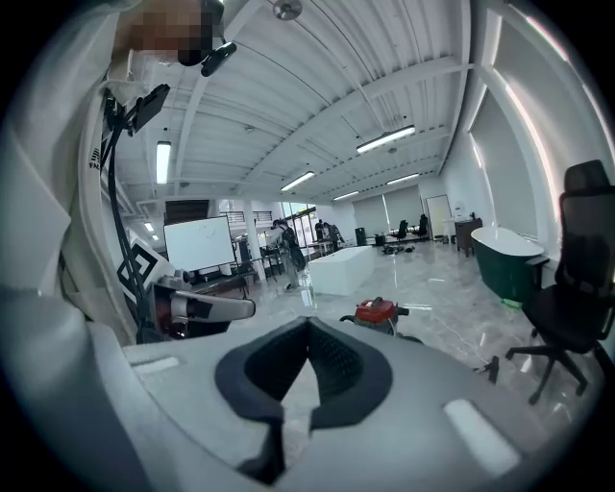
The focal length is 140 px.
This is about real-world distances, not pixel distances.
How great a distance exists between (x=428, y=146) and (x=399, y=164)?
1.21m

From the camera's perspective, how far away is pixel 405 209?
4.67 m

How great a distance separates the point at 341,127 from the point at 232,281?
14.596 ft

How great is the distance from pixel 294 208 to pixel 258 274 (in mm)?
2553

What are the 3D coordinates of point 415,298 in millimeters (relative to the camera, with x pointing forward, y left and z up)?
(1549, -1357, -685)

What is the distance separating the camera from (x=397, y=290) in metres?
1.90

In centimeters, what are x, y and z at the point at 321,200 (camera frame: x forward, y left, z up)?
(516.4, -44.1, 163.3)

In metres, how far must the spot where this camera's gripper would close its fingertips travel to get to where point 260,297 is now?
3.04

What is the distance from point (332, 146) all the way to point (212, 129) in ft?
7.91

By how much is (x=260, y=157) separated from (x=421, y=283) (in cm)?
385.6

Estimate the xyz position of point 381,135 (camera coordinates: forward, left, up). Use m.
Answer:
(2.519, -1.558, 2.395)

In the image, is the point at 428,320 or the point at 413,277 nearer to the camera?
the point at 428,320

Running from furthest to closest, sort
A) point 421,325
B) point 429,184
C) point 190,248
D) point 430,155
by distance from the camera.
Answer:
1. point 429,184
2. point 430,155
3. point 190,248
4. point 421,325

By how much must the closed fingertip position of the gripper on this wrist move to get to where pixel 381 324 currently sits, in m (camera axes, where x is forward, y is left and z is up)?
(0.721, -0.478, -0.470)

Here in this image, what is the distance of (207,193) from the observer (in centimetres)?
330.7

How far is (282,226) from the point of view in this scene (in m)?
3.08

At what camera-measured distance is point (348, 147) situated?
2.97 metres

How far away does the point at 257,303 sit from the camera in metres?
2.52

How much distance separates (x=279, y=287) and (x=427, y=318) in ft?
9.29

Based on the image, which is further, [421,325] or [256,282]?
[256,282]

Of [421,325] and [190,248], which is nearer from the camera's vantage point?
[421,325]

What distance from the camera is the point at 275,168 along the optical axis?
3411mm

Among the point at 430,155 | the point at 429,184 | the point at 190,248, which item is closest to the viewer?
the point at 190,248

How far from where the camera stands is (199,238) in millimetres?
2240

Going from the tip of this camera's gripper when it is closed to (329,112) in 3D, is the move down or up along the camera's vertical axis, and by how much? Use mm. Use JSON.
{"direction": "up", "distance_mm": 2084}

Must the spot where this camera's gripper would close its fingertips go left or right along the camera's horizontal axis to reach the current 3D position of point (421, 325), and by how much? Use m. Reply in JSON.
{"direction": "right", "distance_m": 1.068}

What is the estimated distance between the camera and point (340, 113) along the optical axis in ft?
5.52
